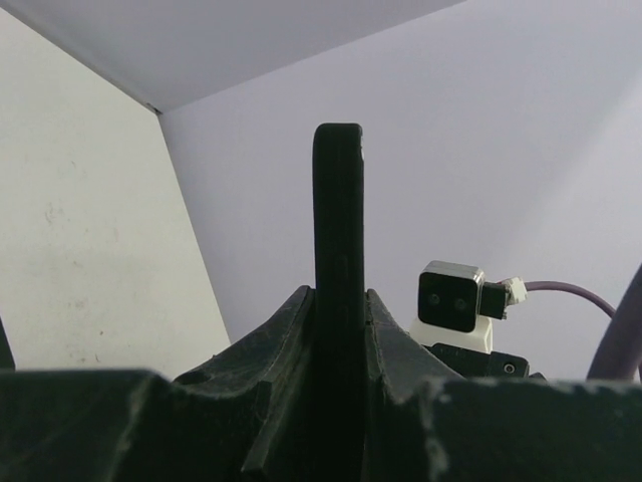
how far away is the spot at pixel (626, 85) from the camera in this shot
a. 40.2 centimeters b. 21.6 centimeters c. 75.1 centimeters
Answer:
c.
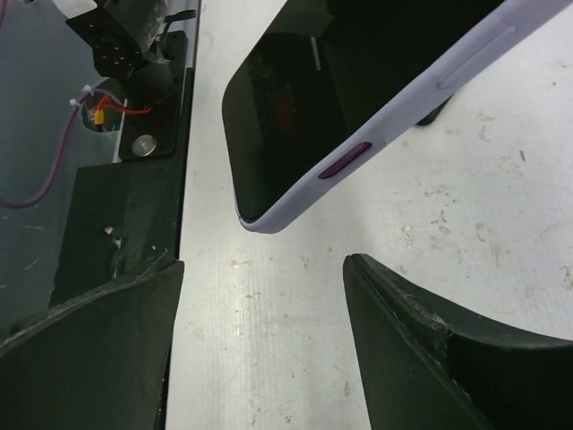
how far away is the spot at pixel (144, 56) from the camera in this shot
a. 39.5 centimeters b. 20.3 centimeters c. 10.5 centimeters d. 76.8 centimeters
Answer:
a.
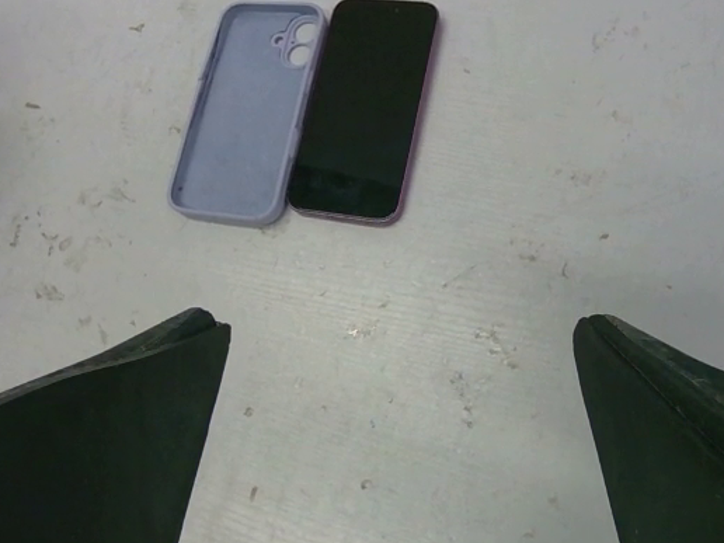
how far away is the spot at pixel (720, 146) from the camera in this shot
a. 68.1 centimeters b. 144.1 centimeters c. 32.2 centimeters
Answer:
c.
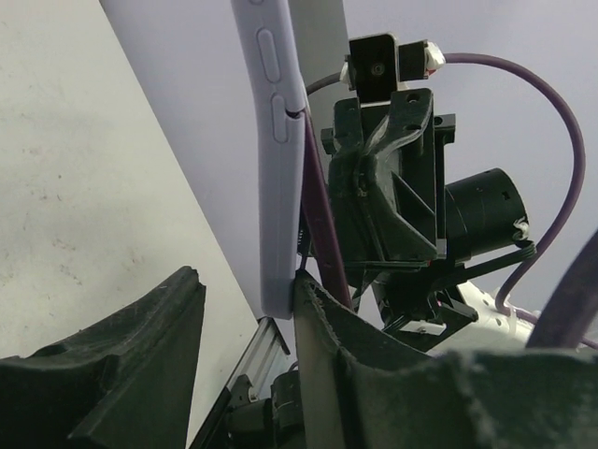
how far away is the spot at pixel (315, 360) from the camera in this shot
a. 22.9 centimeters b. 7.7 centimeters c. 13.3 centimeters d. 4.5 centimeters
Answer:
b.
